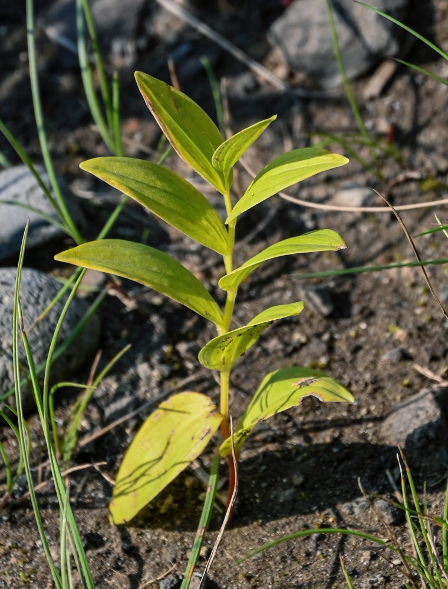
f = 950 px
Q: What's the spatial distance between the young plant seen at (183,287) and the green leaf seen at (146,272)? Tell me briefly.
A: 0.7 in
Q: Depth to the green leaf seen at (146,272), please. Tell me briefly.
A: 13.7 in, roughly.
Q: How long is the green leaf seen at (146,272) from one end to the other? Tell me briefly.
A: close to 2.5 in
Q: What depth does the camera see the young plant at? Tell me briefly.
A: 14.1 in from the camera.
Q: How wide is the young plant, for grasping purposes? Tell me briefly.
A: Best guess: 4.2 in.
